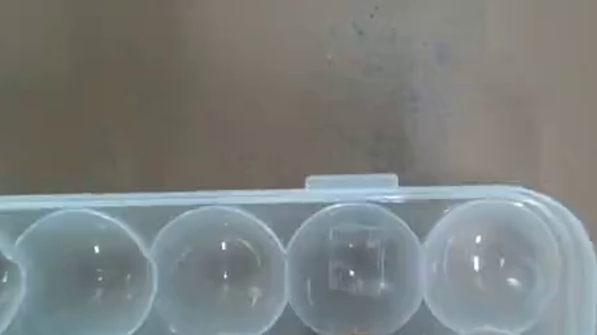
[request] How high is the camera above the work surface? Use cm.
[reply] 20.2 cm
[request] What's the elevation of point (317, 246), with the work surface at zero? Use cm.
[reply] 1.9 cm
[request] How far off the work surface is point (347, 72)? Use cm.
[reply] 0.0 cm
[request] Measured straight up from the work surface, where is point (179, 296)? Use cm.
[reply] 2.0 cm
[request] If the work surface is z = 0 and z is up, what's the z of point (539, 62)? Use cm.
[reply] 0.0 cm
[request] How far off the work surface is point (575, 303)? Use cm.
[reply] 3.2 cm
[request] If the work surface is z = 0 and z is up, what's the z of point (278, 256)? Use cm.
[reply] 2.4 cm
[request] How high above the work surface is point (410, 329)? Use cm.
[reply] 2.2 cm
